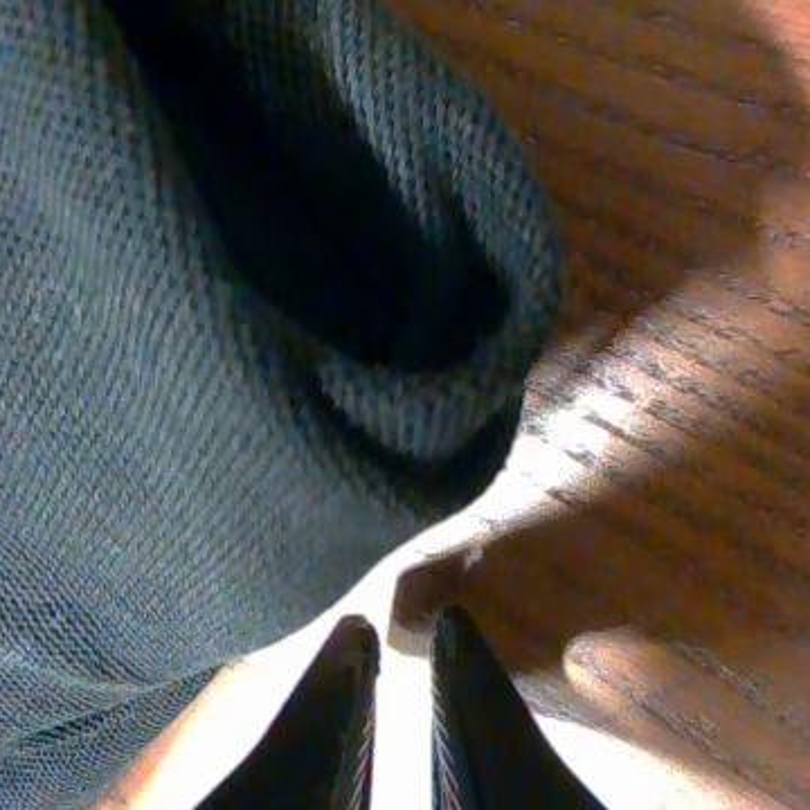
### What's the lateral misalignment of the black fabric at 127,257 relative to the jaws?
The TCP must translate sideways to align with the black fabric at 127,257, by 2.8 centimeters left.

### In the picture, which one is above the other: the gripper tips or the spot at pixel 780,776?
The gripper tips appear above the spot at pixel 780,776 in the picture.

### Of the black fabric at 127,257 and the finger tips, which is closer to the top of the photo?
The black fabric at 127,257 is closer to the top edge than the finger tips.

